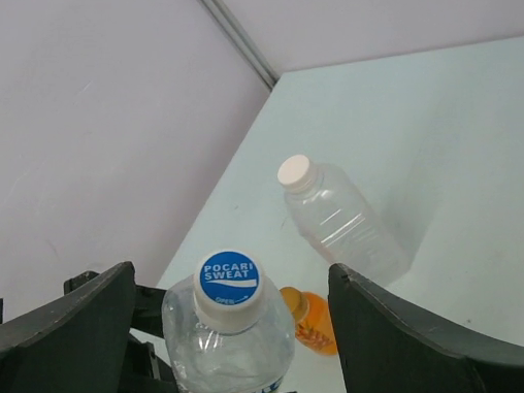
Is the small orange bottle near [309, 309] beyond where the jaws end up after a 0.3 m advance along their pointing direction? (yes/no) no
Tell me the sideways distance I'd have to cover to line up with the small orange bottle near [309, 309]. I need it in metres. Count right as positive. +0.092
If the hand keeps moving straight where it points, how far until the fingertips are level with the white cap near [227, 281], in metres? 0.012
